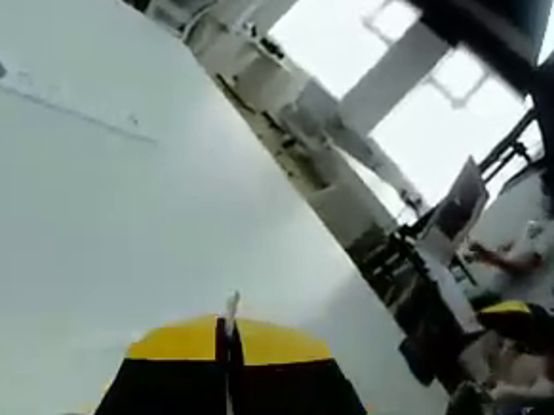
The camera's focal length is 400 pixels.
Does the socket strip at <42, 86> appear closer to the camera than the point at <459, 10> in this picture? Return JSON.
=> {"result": true}
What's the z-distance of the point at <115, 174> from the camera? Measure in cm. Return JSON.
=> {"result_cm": 38.3}
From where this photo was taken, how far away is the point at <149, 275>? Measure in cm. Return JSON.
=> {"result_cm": 32.6}
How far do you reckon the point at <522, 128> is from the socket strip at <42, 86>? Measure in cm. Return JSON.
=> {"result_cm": 109.5}
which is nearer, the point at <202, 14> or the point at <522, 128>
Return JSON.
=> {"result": "point at <522, 128>"}
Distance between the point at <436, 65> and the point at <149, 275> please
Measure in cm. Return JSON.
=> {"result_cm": 536.9}
